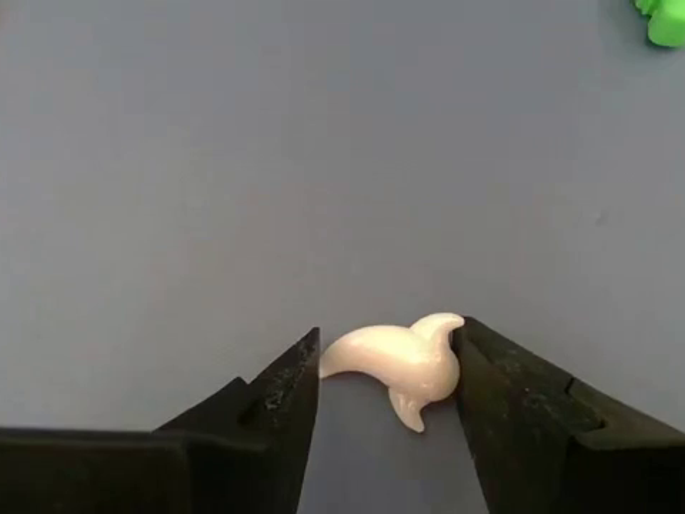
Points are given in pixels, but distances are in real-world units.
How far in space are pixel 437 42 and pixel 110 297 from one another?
12.3 centimetres

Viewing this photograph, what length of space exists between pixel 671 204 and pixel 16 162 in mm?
189

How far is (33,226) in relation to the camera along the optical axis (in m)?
0.132

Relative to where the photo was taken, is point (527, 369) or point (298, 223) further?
point (298, 223)

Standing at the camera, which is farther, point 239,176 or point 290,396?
point 239,176

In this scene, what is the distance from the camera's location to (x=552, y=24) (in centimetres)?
14.5

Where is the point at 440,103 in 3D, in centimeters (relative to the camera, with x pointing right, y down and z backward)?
(2.9, -4.5, -13.7)

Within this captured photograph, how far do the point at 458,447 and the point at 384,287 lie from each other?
4.1 centimetres

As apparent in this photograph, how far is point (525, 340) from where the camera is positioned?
0.110m

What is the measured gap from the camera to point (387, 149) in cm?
13.3

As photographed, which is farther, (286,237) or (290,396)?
(286,237)

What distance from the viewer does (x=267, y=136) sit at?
0.137 meters

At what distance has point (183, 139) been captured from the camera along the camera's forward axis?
0.458ft

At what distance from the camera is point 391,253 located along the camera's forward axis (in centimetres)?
12.1

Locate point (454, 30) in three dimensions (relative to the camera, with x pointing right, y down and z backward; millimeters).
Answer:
(35, -72, -147)

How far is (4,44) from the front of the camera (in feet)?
0.529

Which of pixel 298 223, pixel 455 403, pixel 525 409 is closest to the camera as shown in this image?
pixel 525 409

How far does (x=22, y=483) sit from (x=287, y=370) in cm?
4.5

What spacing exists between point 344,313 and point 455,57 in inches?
3.43

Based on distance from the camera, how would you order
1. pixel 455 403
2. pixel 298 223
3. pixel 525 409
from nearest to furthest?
pixel 525 409 < pixel 455 403 < pixel 298 223

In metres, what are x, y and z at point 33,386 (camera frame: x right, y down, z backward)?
(-0.079, 0.033, -0.114)

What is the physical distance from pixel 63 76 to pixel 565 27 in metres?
0.164

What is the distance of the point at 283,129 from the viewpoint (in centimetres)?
13.8
